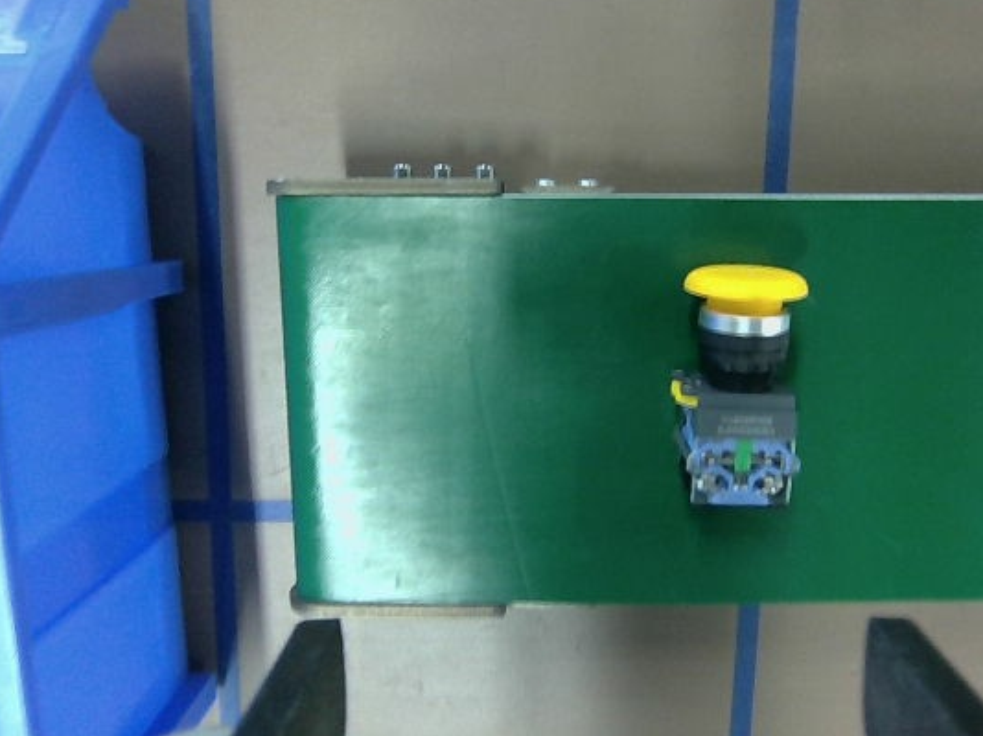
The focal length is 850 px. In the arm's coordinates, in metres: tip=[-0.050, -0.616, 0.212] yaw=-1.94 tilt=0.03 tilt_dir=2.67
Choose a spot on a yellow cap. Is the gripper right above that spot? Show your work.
Yellow cap: at (744, 289)
Where the gripper would land: (581, 427)
Gap right in the picture ≈ 0.056 m
Gap up in the picture ≈ 0.051 m
Picture right, in the arm's axes = (cos(yaw), sin(yaw)) = (cos(-1.94), sin(-1.94)) = (-0.361, -0.933)
Picture up, in the arm's axes = (-sin(yaw), cos(yaw)) = (0.933, -0.361)
Move = gap right × picture right + gap up × picture up = 0.056 × (-0.361, -0.933) + 0.051 × (0.933, -0.361) = (0.027, -0.071) m
Target = tip + move = (-0.050, -0.616) + (0.027, -0.071) = (-0.023, -0.687) m
Distance to move = √(0.027² + (-0.071)²) = 0.076 m
Lined up (within 0.02 m)? 0.076 ≥ 0.02, so no
